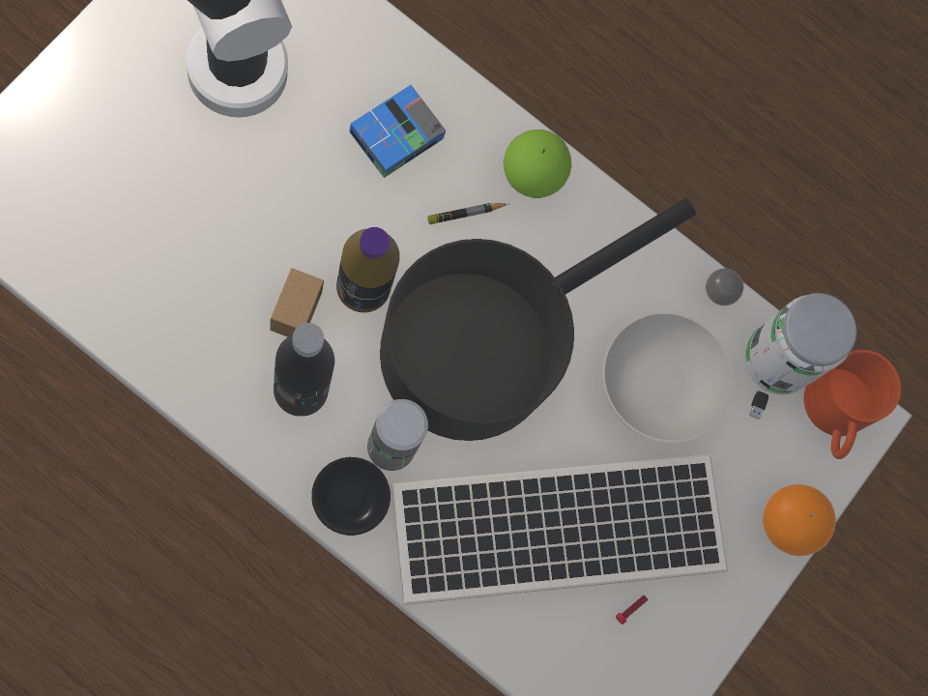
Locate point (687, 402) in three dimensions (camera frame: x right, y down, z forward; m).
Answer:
(0.252, 0.062, 1.784)

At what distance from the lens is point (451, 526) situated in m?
1.703

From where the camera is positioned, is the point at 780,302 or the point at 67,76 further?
the point at 780,302

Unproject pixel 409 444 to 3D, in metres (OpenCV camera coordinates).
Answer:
(-0.055, 0.097, 1.599)

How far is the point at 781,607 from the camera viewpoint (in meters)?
2.674

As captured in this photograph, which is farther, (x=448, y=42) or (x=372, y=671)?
(x=448, y=42)

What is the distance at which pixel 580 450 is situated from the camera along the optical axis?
1759 mm

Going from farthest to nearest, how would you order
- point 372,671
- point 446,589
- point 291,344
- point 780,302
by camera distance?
1. point 780,302
2. point 372,671
3. point 446,589
4. point 291,344

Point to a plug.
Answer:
(759, 404)

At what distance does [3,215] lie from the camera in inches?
68.43

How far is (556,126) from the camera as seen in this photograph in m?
2.832

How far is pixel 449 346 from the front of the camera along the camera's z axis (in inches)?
69.45

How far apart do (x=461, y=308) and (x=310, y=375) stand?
0.857ft

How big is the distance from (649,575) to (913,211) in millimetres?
1407

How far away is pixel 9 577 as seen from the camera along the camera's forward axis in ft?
8.272

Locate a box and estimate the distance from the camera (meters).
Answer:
[296, 303], 1.704 meters

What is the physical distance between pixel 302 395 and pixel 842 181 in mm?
1559

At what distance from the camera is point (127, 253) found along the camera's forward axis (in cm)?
174.6

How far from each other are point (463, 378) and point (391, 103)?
1.065 feet
